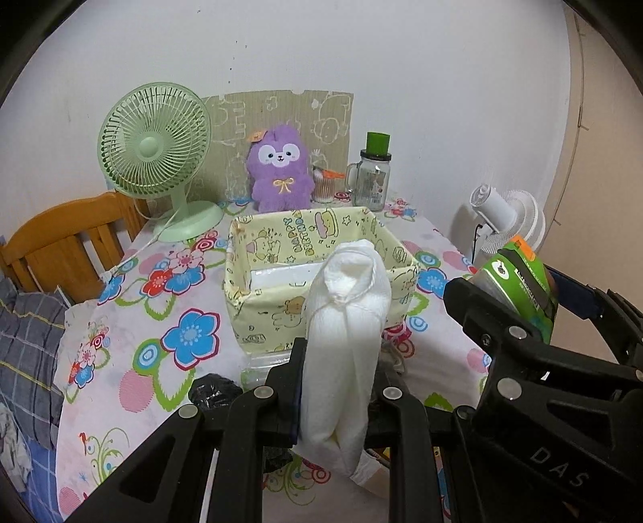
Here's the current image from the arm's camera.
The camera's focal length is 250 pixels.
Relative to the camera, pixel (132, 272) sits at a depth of 14.2 in.
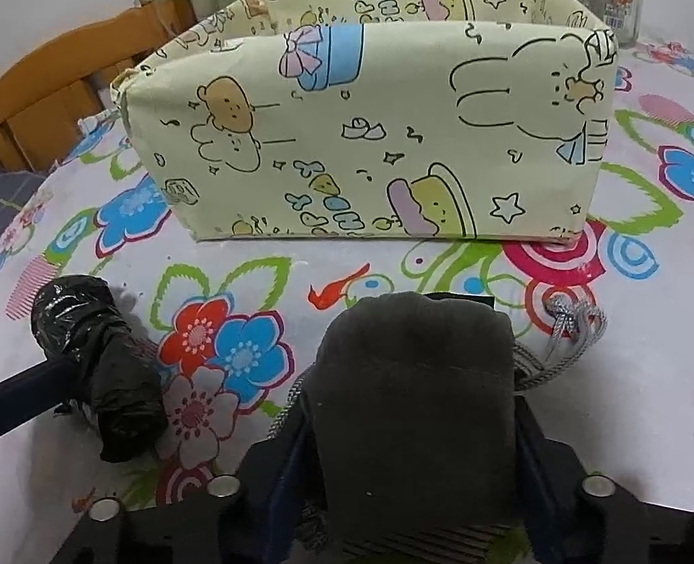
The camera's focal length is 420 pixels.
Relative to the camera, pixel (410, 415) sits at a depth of 3.4 in.
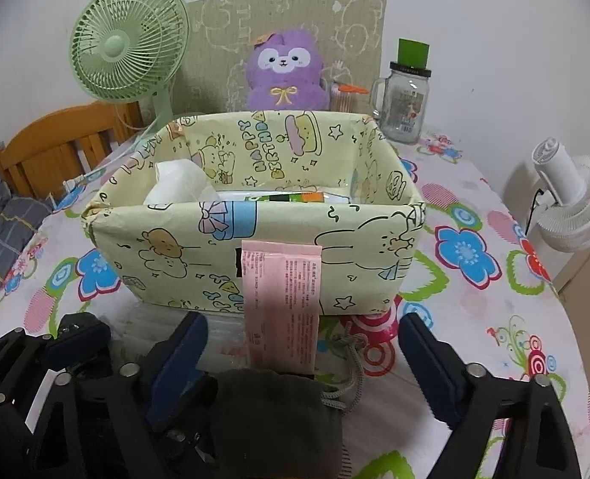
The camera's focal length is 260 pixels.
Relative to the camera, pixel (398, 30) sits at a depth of 14.5 in.
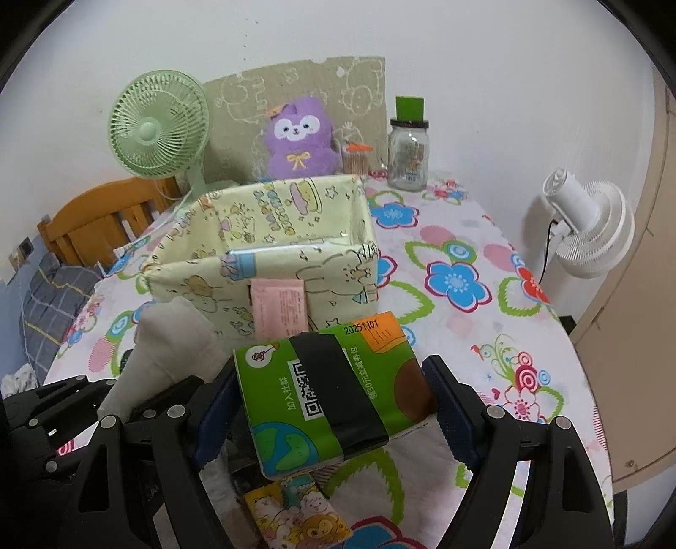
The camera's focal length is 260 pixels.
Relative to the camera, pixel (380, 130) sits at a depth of 19.7 in.
